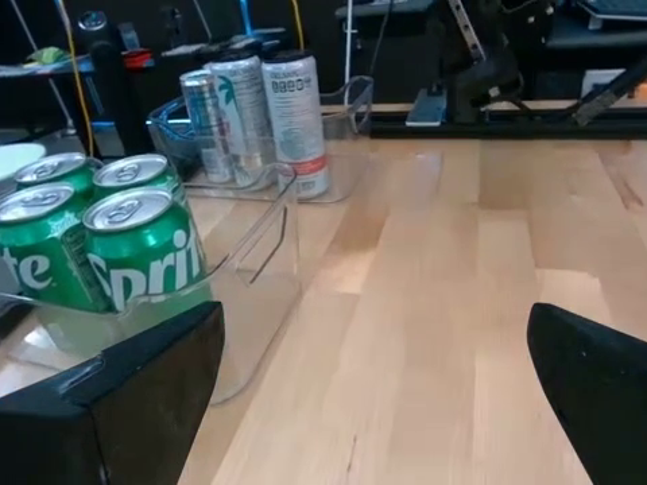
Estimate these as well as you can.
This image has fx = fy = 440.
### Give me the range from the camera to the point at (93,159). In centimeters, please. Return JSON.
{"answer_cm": 36.8}

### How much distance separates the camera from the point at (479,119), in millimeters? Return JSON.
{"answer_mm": 652}

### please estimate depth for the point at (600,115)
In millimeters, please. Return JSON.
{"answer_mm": 619}

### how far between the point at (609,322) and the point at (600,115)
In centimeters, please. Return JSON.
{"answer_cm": 42.7}

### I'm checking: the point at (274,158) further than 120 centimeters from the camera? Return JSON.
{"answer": false}

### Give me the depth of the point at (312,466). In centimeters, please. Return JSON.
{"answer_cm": 25.1}

